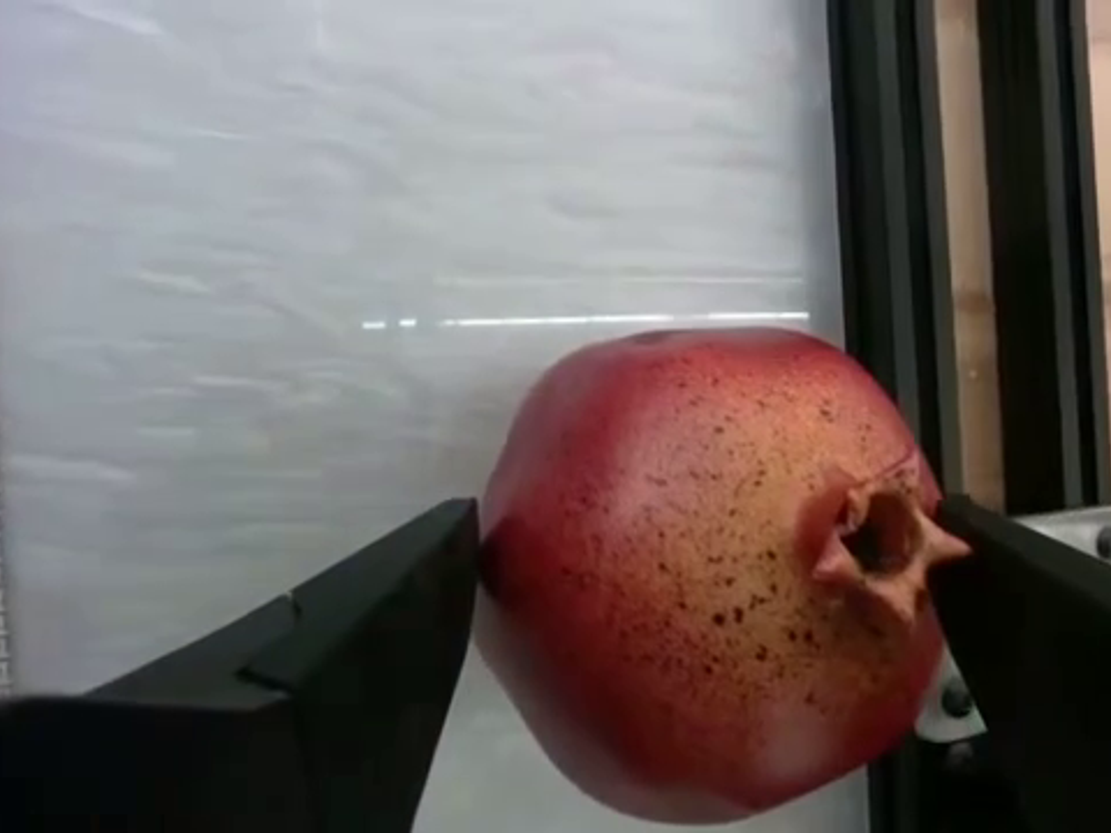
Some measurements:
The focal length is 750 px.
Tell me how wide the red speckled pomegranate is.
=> I'd say 2.7 inches.
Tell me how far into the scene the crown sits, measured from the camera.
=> Looks like 3.9 inches.
